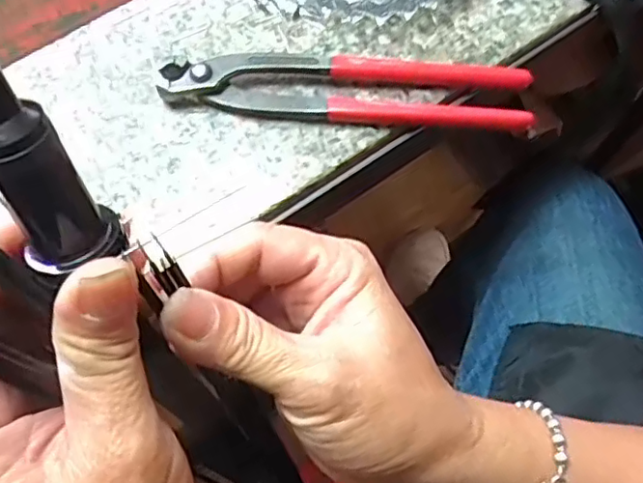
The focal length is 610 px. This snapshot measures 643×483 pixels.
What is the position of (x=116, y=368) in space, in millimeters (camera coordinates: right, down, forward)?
(-51, 32, 152)

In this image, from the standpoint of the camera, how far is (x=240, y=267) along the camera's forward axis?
0.194 meters

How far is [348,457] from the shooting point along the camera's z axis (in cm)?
18.8

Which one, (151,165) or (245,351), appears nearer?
(245,351)

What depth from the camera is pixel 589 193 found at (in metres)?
0.474

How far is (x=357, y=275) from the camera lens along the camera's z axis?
0.679 ft

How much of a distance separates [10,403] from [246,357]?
0.206 ft

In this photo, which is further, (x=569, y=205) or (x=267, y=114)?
(x=569, y=205)

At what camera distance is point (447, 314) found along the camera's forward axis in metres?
0.741

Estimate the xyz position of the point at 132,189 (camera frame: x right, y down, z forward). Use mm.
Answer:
(-99, -27, 318)

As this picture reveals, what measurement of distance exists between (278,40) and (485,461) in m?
0.251

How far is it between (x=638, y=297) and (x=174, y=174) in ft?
1.102

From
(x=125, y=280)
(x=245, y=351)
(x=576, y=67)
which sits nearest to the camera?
(x=125, y=280)

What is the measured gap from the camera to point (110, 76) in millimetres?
343

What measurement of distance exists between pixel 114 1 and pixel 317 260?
0.245m

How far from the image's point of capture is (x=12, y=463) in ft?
0.483

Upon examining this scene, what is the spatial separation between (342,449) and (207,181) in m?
0.175

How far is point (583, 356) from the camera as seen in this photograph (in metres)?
0.422

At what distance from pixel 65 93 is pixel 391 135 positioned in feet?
0.601

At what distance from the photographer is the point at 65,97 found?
1.113 ft

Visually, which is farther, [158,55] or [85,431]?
[158,55]

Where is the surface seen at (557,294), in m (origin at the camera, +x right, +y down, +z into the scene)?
(0.172, 0.038, 0.443)

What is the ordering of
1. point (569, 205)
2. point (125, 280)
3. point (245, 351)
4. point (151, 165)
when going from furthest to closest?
point (569, 205)
point (151, 165)
point (245, 351)
point (125, 280)
